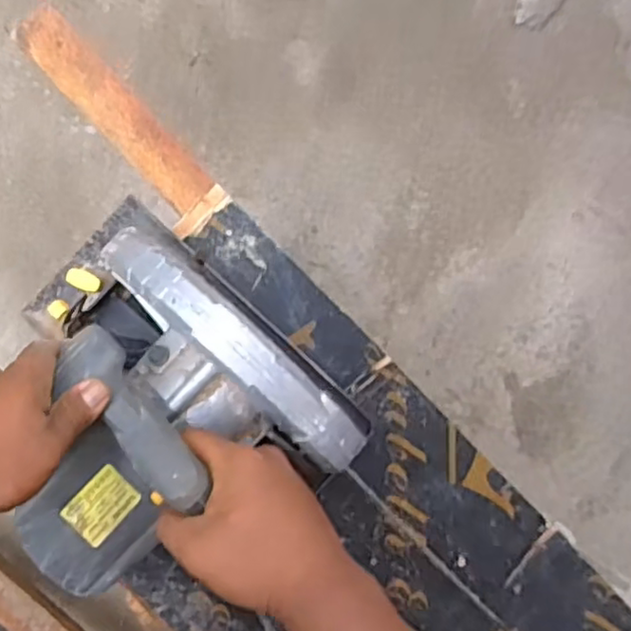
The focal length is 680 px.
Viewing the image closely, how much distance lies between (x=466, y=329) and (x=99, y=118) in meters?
0.526

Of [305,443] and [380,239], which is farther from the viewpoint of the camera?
[380,239]

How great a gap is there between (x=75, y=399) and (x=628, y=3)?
0.877m

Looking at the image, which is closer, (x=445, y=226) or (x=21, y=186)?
(x=21, y=186)

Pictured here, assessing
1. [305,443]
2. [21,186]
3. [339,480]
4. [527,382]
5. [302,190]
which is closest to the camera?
[305,443]

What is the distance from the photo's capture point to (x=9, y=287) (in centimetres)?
75.0

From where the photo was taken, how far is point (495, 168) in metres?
0.897

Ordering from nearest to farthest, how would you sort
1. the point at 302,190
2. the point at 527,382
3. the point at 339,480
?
1. the point at 339,480
2. the point at 302,190
3. the point at 527,382

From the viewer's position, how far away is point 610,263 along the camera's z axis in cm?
93.6

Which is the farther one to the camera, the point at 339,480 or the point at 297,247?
the point at 297,247

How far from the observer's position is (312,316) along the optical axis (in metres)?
0.604

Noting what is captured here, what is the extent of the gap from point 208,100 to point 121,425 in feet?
1.644

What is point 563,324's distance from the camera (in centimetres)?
92.6

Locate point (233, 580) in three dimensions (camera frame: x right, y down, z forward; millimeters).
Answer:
(-49, 150, 386)

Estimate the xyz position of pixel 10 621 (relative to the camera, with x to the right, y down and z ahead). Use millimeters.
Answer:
(-325, 327, 679)

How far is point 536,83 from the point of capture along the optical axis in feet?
2.961

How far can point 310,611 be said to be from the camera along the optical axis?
372 millimetres

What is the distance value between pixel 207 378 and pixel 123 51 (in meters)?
0.490

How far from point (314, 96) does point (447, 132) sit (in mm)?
171

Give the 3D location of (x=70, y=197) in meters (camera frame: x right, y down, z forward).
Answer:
(-0.290, -0.139, 0.760)

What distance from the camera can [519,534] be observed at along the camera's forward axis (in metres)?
0.650

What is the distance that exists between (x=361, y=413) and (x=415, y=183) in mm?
378

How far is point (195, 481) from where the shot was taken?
39.2 centimetres
